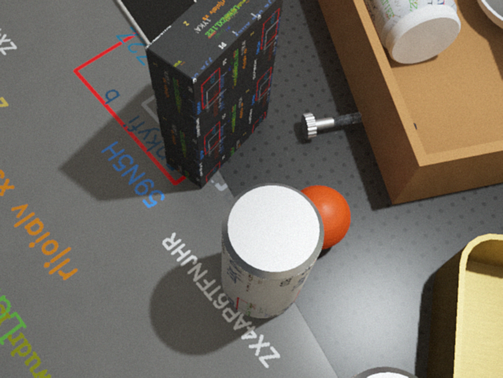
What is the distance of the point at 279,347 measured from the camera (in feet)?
1.446

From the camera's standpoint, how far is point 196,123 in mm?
394

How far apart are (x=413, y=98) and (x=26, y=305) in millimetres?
398

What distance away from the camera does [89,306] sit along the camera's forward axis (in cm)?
44.7

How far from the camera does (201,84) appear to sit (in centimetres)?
36.2

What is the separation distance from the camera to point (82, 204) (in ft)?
1.587

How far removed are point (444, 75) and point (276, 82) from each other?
170 mm

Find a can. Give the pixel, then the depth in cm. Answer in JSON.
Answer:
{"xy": [269, 248], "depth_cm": 34.6}

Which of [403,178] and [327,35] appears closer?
[403,178]

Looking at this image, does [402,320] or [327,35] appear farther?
[327,35]

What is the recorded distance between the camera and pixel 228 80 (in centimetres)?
39.5

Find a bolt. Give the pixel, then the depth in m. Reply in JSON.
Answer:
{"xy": [325, 123], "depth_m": 0.511}

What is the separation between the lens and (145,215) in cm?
48.2

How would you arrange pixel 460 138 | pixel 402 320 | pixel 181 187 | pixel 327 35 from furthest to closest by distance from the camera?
pixel 327 35
pixel 460 138
pixel 181 187
pixel 402 320

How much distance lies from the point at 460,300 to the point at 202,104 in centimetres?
23.4

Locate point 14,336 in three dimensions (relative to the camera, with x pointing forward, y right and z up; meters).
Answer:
(0.434, -0.185, -0.115)

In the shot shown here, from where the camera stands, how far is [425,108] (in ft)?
1.771

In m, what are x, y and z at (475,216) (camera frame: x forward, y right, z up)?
(0.497, 0.200, -0.024)

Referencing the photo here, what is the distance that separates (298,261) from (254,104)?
0.583ft
